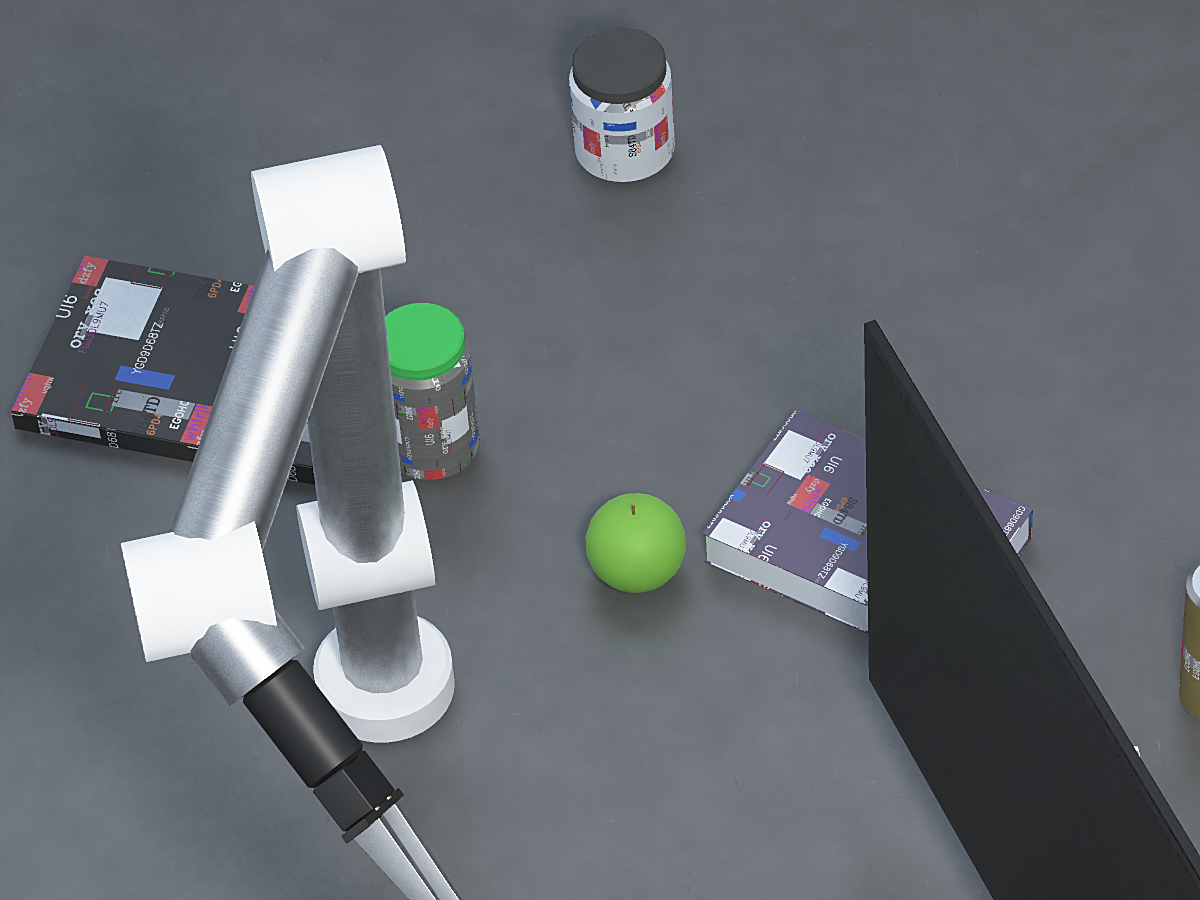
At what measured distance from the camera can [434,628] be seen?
3476mm

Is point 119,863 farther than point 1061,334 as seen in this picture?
No

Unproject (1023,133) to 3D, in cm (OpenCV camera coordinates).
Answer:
(34.2, -25.5, 381.6)

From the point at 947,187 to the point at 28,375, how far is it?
745 millimetres

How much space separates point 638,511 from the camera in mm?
3492

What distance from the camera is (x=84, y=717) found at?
11.422 ft

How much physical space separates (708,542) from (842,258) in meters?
0.324

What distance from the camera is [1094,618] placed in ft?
11.458

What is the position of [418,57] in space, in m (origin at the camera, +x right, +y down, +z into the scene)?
(-0.150, -0.324, 3.908)

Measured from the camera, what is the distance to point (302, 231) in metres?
2.969

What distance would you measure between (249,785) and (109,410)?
14.52 inches

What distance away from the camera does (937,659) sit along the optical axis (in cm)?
314.5

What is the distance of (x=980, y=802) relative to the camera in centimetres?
315.9

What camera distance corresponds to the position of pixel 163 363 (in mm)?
3675

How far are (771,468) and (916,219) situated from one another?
1.012 ft

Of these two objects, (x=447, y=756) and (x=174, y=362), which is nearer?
(x=447, y=756)

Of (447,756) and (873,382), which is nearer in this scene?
(873,382)
